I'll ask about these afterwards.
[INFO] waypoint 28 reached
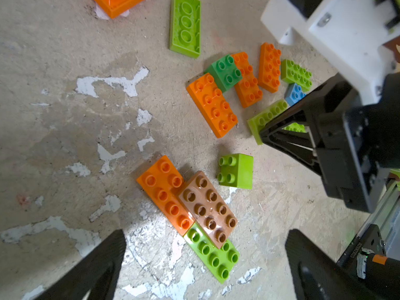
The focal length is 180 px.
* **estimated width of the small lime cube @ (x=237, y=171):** 3.5 centimeters
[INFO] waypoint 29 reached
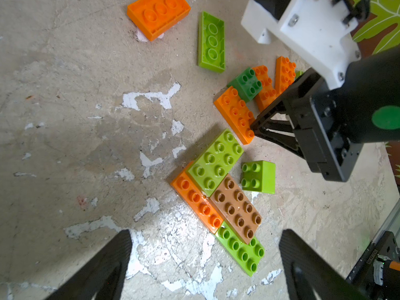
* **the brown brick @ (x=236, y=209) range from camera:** 17.3 centimeters
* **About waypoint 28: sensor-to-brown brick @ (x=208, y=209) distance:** 16.3 centimeters
